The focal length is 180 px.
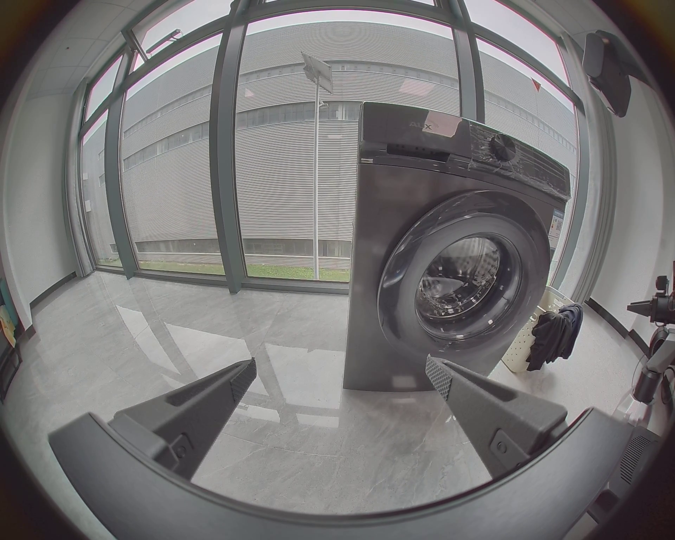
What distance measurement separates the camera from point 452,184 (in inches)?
11.53

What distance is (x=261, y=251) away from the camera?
121.4cm

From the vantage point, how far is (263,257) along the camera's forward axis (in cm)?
123.2

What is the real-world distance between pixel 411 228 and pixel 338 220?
2.698ft

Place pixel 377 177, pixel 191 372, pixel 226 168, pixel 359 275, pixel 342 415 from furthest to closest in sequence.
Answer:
1. pixel 226 168
2. pixel 191 372
3. pixel 342 415
4. pixel 359 275
5. pixel 377 177

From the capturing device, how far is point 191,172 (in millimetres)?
971

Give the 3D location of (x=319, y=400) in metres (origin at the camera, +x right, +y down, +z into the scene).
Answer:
(-0.061, 0.466, 0.563)

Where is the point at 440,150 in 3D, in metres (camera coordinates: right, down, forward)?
(0.186, -0.215, 0.265)

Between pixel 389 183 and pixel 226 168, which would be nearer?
pixel 389 183

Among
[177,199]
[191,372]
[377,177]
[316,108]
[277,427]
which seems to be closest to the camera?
[377,177]

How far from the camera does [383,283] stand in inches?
14.28

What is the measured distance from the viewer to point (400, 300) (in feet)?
1.26

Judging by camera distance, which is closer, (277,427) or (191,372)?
(277,427)

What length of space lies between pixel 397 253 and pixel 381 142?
203 millimetres

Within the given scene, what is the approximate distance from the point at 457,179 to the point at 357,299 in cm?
33.1

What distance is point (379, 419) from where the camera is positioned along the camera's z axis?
499 millimetres

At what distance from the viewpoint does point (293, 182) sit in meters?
1.01

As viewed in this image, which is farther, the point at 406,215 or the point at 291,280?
the point at 291,280

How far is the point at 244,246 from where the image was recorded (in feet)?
3.96

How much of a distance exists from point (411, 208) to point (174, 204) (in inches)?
64.10

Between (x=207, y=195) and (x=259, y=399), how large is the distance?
4.100 ft

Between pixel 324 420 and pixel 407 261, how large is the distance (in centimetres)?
56.6

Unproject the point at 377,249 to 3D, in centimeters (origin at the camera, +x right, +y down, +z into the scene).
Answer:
(8.3, -4.2, 36.9)
